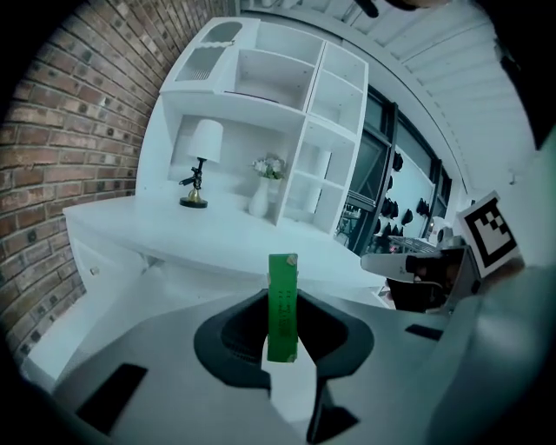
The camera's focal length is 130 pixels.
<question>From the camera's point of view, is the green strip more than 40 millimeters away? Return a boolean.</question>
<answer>true</answer>
